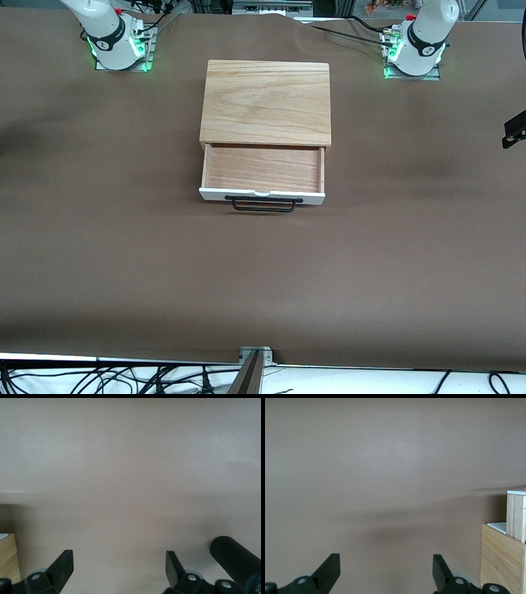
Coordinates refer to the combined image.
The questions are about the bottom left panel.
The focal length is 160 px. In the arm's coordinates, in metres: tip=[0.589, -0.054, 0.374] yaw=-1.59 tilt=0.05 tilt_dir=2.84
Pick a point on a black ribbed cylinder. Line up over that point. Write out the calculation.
Black ribbed cylinder: pixel (237, 559)
Spot straight below the gripper: (128, 495)
Gap right in the image ≈ 0.310 m
Gap up in the image ≈ -0.170 m
Image right, in the arm's axes = (cos(yaw), sin(yaw)) = (cos(-1.59), sin(-1.59)) = (-0.019, -1.000)
Image up, in the arm's axes = (-sin(yaw), cos(yaw)) = (1.000, -0.019)
Move = gap right × image right + gap up × image up = 0.310 × (-0.019, -1.000) + (-0.170) × (1.000, -0.019) = (-0.176, -0.307) m
New position = tip + move = (0.589, -0.054) + (-0.176, -0.307) = (0.413, -0.361) m
Distance to move = √((-0.176)² + (-0.307)²) = 0.354 m
Lined up before the move (within 0.02 m)? 0.354 ≥ 0.02, so no
